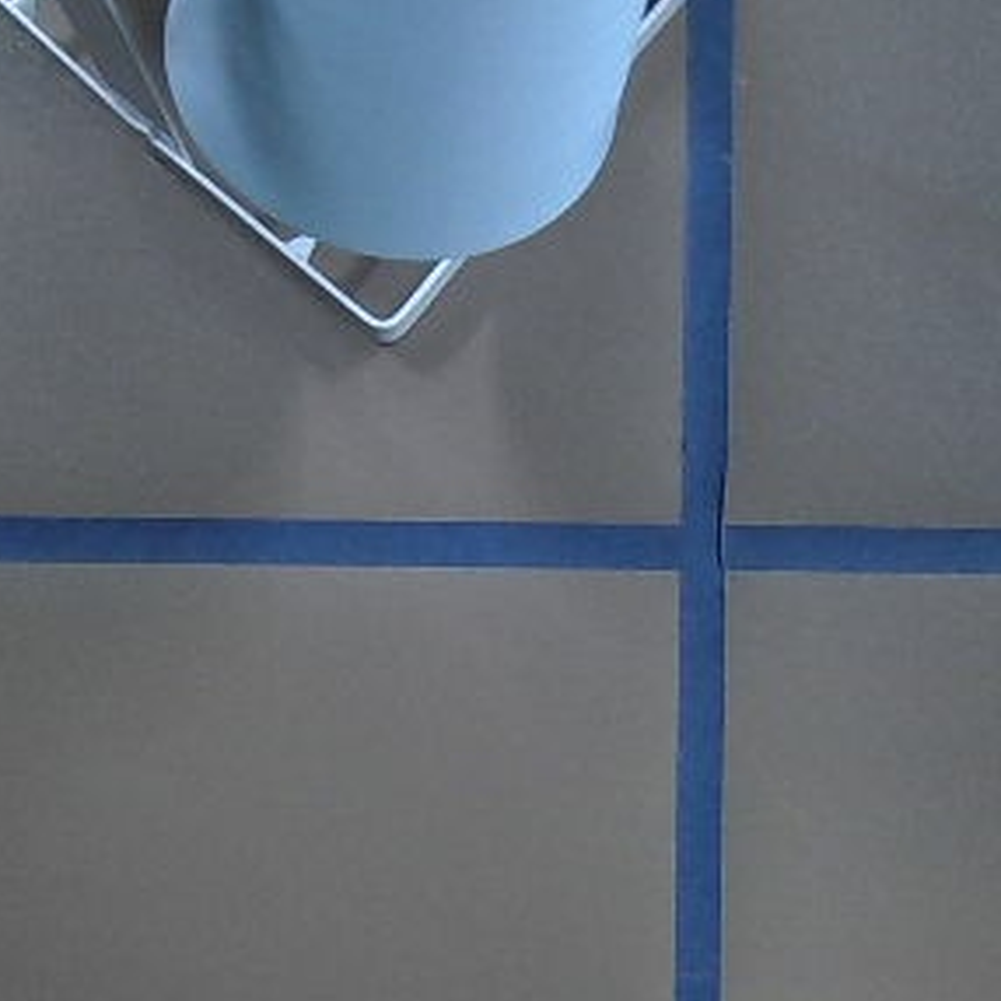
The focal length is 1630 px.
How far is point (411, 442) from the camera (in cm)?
35.4
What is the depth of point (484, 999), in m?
0.353
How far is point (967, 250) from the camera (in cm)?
35.4
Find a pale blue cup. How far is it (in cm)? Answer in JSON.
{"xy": [397, 29], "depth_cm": 21.8}
